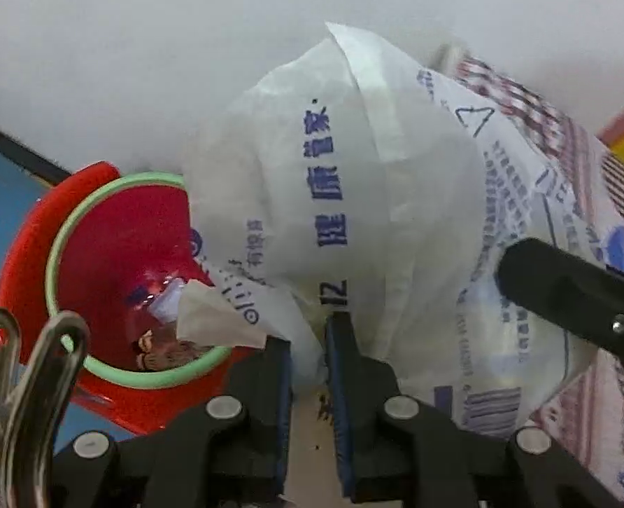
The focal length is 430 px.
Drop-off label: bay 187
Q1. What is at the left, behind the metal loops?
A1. A red bin with a green rim

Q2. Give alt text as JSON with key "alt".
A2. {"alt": "A black gripper holding a white plastic bag with blue printing beside a red bin"}

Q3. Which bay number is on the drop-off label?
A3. The drop-off label says bay 187.

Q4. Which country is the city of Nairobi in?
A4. Kenya

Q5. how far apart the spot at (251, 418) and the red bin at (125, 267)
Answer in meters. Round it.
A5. about 0.60 m

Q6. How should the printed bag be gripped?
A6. Gently, to avoid tearing it

